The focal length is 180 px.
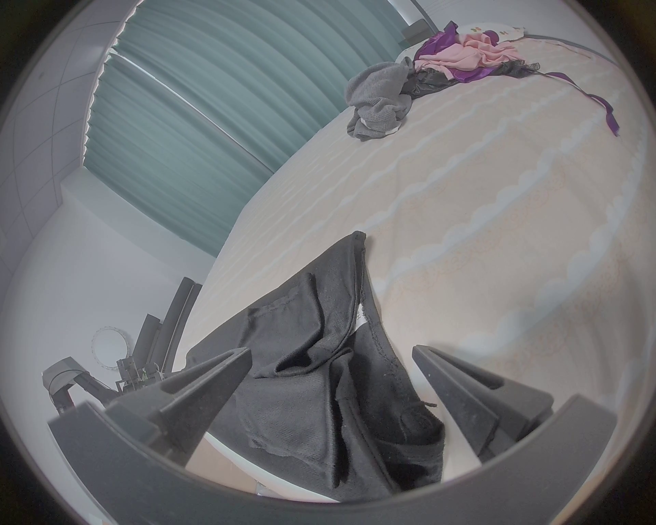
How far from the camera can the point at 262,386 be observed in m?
0.141

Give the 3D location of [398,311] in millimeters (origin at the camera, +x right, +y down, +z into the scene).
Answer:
(51, 35, 119)

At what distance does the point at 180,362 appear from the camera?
0.519 m

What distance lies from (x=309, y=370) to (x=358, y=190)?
0.748 feet

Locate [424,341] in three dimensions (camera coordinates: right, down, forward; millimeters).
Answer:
(61, 49, 97)

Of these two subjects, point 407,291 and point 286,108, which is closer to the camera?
point 407,291

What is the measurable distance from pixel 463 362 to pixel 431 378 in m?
0.017

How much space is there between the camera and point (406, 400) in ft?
0.256

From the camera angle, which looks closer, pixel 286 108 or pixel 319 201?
pixel 319 201

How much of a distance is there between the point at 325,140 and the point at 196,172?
1.584 metres

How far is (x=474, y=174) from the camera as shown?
0.406 ft

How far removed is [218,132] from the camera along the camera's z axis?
1174 millimetres

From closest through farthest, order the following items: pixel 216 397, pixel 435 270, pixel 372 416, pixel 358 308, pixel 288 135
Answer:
pixel 216 397 → pixel 372 416 → pixel 435 270 → pixel 358 308 → pixel 288 135

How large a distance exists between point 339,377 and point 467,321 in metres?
0.088

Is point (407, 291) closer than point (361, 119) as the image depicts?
Yes

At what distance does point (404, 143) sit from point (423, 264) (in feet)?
0.709

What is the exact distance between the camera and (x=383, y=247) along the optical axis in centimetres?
15.9

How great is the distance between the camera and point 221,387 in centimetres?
6.1

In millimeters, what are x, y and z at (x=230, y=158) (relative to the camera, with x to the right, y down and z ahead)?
(-897, -967, 1368)

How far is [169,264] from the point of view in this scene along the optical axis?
5.800 ft

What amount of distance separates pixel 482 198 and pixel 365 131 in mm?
287

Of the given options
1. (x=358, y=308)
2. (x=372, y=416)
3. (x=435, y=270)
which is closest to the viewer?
(x=372, y=416)

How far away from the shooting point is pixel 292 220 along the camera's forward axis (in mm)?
359
